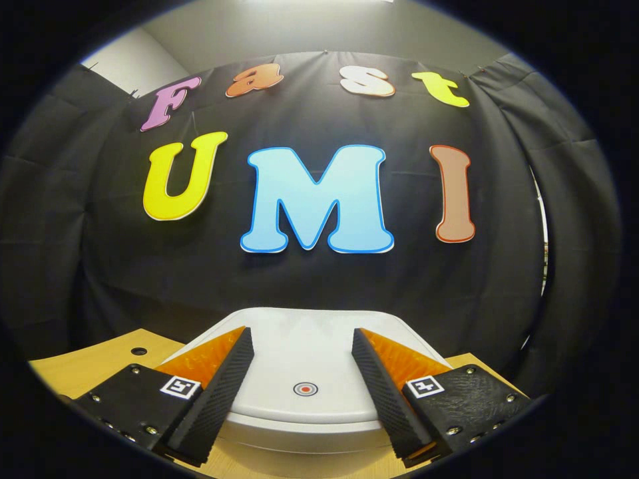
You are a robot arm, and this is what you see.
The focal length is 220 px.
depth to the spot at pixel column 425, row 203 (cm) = 46.5
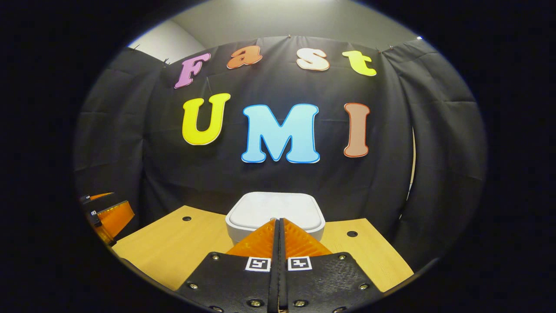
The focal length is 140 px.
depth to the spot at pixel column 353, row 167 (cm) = 60.3
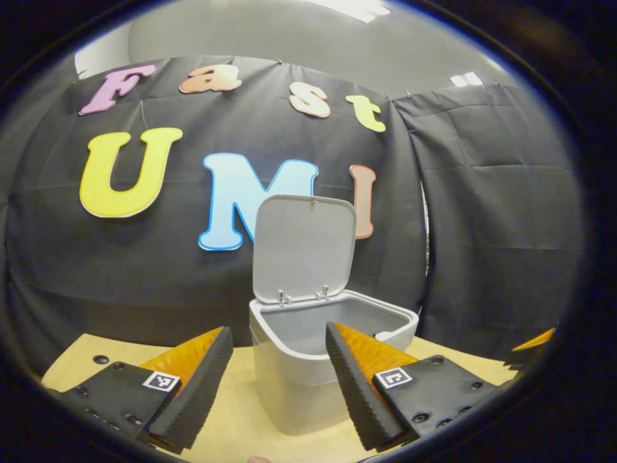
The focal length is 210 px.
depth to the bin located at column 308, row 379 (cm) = 16.9
